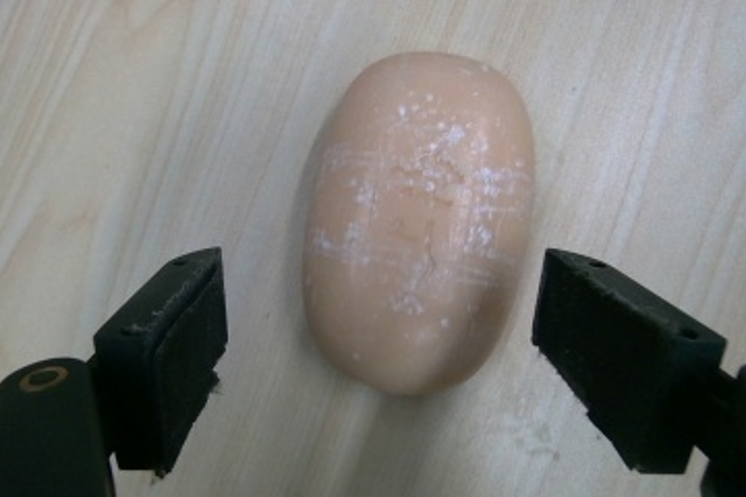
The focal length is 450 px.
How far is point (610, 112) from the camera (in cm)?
13.3
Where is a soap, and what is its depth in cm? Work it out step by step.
Location: (417, 218)
Endpoints: (387, 392), (450, 56)
Size in pixels = √((450 − 387)² + (392 − 56)²) = 342 px
Physical size ≈ 8.9 cm
Distance from the camera = focal length × physical size / size in pixels = 450 × 8.9 / 342 = 11.7 cm
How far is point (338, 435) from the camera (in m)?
0.135
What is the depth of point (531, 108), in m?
0.135
